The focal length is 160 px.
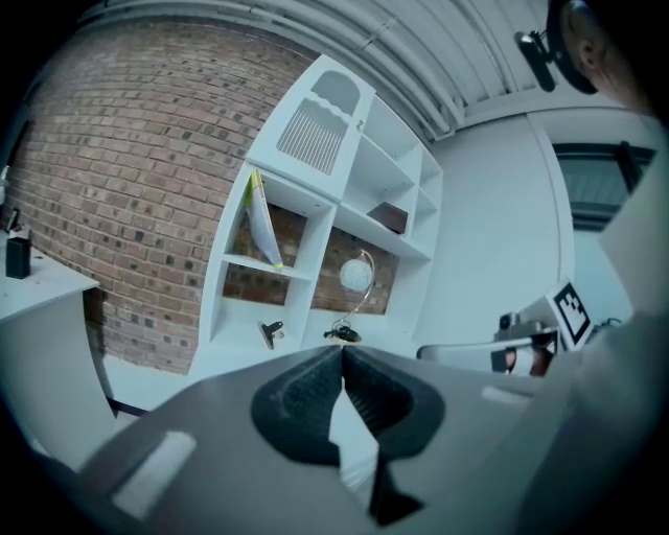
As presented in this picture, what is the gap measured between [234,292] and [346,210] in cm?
57.8

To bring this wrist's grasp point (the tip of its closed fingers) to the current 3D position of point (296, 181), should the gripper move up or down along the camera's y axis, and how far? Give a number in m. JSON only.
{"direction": "up", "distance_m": 0.299}

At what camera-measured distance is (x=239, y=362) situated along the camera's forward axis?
1.076ft

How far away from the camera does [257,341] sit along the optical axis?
0.440 metres

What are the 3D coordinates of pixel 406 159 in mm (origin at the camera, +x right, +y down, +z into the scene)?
(410, -648, 799)

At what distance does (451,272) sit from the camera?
926mm

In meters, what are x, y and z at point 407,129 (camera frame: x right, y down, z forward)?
(0.379, -0.756, 0.659)

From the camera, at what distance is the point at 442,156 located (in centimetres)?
116.0

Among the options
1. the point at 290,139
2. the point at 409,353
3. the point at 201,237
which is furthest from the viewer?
the point at 409,353

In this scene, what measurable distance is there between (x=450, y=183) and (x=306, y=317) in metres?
1.457

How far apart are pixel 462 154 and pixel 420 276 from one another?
1217mm

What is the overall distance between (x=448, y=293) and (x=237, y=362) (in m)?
1.144

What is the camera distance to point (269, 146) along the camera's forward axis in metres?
0.347

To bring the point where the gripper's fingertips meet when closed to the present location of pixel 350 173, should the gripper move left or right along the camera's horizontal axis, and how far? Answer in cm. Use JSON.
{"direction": "right", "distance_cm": 6.1}

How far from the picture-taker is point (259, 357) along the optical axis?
37.4cm

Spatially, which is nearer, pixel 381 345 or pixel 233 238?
pixel 233 238

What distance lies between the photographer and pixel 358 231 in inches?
30.11

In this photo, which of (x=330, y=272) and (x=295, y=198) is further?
(x=330, y=272)

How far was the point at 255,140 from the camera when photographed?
12.84 inches

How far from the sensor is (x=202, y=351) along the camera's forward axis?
30.0 cm

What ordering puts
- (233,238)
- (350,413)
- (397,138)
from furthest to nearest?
(397,138)
(233,238)
(350,413)

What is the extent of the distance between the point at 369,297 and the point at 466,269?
2.223 feet

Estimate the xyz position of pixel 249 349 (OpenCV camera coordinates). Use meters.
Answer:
(-0.253, 0.237, 0.389)

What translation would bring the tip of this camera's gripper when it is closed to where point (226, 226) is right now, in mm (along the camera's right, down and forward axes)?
(-284, -155, 229)

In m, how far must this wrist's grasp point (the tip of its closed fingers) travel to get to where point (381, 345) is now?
0.697

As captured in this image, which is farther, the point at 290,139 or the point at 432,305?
the point at 432,305

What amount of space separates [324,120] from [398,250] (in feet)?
2.435
